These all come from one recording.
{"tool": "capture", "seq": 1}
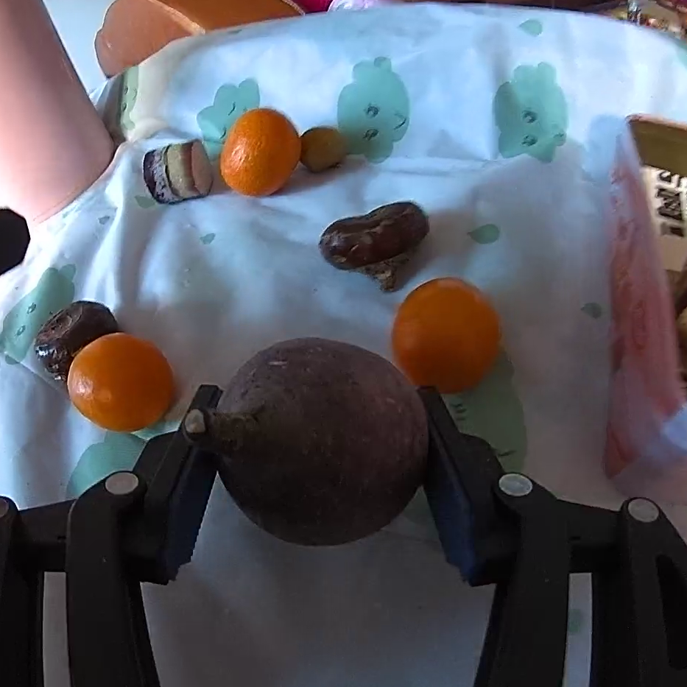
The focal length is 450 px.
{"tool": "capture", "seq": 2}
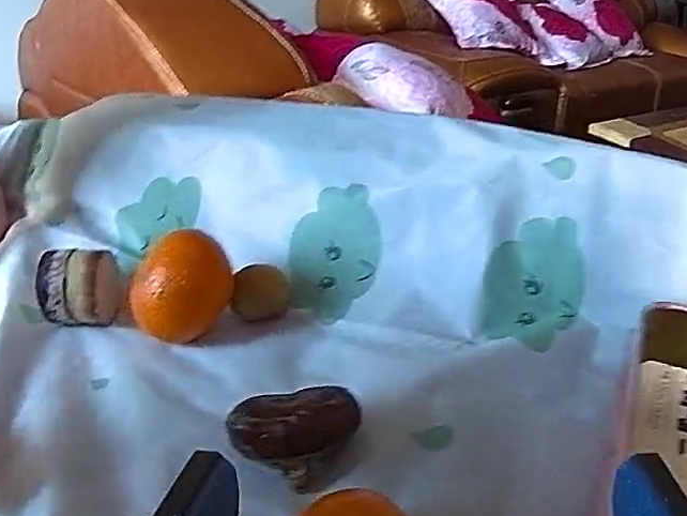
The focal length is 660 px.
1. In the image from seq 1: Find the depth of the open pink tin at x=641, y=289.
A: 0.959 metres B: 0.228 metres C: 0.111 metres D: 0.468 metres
C
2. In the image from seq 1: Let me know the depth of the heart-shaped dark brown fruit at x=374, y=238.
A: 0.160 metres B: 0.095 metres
A
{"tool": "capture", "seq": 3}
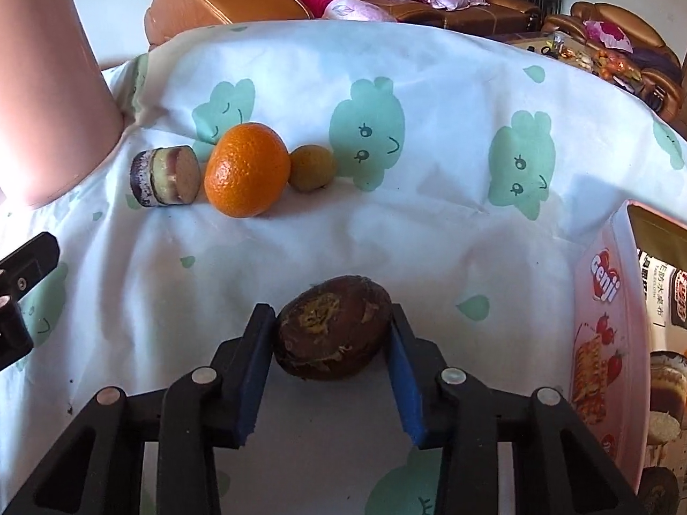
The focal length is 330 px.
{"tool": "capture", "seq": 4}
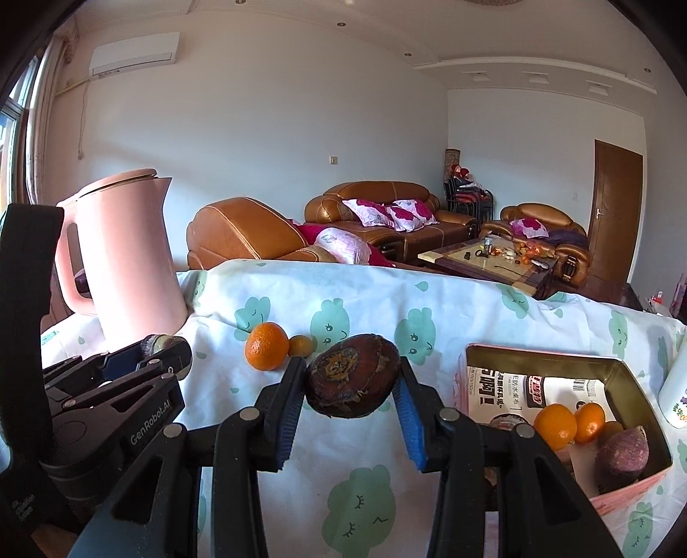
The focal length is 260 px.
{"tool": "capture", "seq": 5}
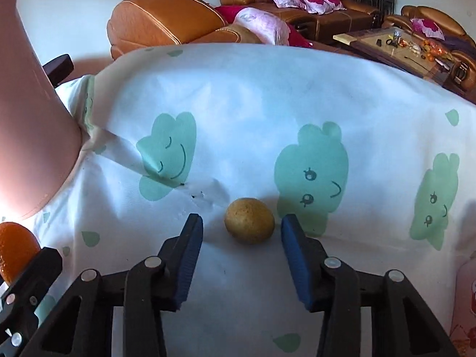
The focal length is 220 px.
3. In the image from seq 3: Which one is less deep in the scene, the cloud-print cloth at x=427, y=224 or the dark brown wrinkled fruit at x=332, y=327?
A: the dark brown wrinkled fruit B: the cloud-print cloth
A
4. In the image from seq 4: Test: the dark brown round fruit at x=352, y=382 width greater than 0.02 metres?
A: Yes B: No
A
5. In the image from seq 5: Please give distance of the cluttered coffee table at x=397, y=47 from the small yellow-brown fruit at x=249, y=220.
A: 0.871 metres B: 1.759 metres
B
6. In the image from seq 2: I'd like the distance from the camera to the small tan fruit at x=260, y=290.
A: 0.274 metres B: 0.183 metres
A
